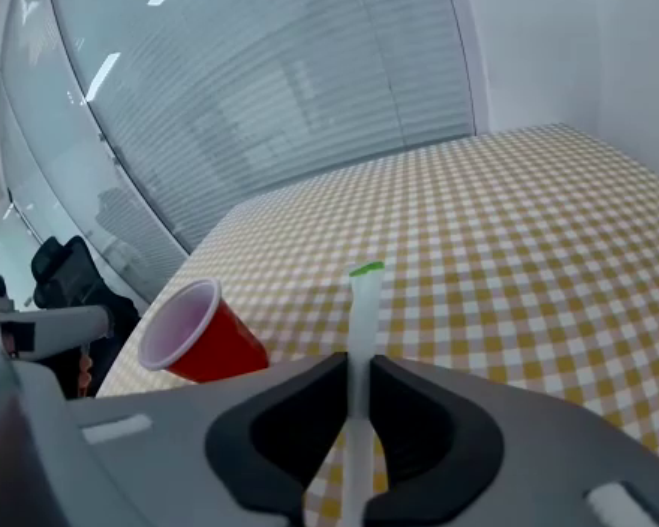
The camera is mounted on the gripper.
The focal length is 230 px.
Taking depth into account, what's the distance between the point seen at (364, 310) and the cup seen at (198, 334)?
Answer: From the point seen at (364, 310) to the cup seen at (198, 334) it is 3.6 inches.
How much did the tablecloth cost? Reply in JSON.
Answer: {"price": null, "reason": "can't tell from the photo"}
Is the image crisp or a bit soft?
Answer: The image is a bit soft, with little fine detail.
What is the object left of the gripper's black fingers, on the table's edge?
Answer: It is a red cup with a pale inside, lying on its side or tilted.
